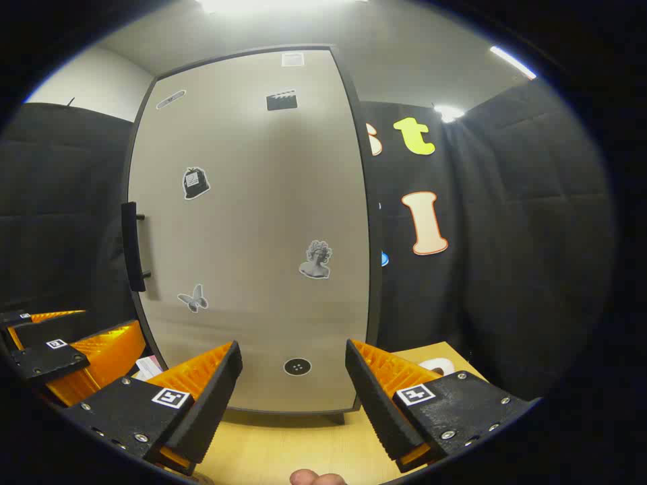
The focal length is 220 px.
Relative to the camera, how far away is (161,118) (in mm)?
221

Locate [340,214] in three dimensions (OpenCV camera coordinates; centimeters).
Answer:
(2.1, -3.8, 25.6)

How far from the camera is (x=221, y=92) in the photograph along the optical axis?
0.755 ft

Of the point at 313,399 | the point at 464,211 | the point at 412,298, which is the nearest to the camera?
the point at 313,399

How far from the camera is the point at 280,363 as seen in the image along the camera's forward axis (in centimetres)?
26.4

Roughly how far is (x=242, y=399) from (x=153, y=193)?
42.1 centimetres

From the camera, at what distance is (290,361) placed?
0.265 meters

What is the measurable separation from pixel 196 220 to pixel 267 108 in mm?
204

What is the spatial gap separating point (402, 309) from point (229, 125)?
39.72 inches

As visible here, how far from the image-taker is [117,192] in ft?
2.009

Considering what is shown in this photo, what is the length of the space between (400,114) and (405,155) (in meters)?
0.322

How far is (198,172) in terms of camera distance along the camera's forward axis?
23.7 centimetres

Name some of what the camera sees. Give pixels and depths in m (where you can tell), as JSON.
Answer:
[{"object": "coaster", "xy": [439, 366]}, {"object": "handle", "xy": [132, 246], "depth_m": 0.208}, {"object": "wooden table", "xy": [277, 444]}]

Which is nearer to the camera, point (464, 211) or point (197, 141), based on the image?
point (197, 141)

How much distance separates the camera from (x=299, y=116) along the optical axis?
24.5cm

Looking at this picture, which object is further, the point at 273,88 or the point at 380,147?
the point at 380,147

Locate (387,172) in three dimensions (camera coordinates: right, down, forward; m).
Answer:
(0.315, -0.379, 0.954)

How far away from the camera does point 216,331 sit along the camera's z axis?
253 mm
